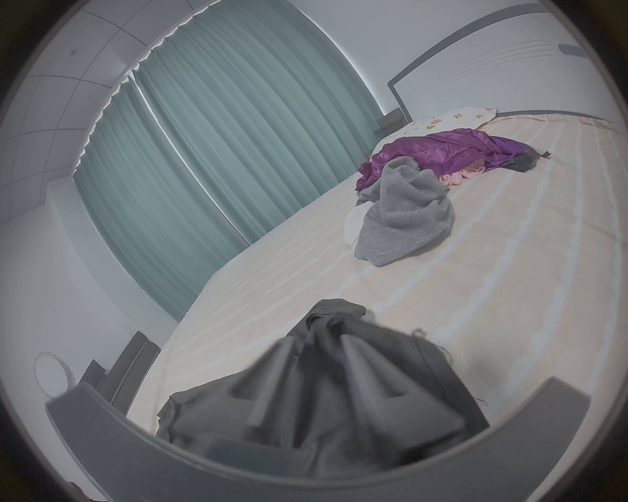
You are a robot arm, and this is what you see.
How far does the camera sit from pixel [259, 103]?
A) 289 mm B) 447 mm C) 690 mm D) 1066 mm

D)

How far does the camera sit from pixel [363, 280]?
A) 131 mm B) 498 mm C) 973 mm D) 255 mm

D)

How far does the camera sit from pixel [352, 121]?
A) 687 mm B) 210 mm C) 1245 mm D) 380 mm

C)

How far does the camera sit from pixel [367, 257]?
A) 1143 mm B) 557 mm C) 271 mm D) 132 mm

C)

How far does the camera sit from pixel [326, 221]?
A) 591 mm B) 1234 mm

A)

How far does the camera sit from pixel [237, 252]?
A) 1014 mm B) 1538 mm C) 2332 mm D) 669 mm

B)

